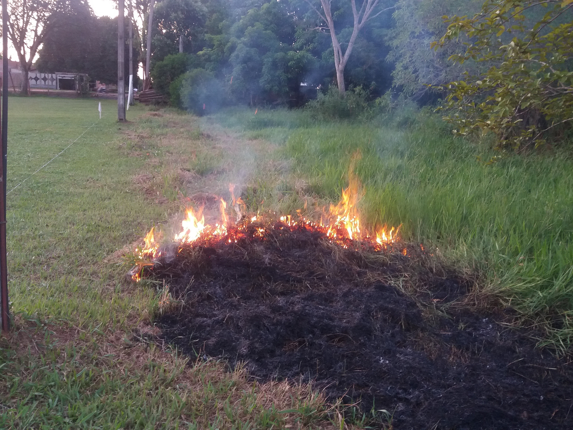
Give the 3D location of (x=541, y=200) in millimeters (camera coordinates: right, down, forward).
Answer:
(2635, -154, 5583)

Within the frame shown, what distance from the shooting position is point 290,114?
18.2 meters

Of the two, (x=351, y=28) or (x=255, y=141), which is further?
(x=351, y=28)

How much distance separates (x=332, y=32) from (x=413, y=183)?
45.7 feet

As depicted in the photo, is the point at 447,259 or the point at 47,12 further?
the point at 47,12

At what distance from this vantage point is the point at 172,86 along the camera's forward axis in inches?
1017

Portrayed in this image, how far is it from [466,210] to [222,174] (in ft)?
14.3

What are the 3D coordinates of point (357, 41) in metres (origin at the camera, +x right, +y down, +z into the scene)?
(2.77, -6.83, 20.97)

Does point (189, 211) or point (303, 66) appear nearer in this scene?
point (189, 211)

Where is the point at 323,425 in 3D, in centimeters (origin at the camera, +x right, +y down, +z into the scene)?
(18, 104, 263)

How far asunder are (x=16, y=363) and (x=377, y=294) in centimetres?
233

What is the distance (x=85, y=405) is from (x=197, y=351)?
79 centimetres

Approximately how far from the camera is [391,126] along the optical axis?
565 inches

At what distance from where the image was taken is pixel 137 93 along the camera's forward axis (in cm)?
3262

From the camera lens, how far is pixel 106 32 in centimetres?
4272

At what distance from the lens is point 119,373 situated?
287cm

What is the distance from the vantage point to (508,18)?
330cm

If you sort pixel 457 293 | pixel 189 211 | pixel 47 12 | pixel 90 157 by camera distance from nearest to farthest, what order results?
pixel 457 293 < pixel 189 211 < pixel 90 157 < pixel 47 12

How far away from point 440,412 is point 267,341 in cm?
110

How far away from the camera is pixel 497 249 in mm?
4079

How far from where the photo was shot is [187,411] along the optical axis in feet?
8.61

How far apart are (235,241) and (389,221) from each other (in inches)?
57.4

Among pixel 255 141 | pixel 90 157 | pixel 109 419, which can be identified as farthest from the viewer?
pixel 255 141
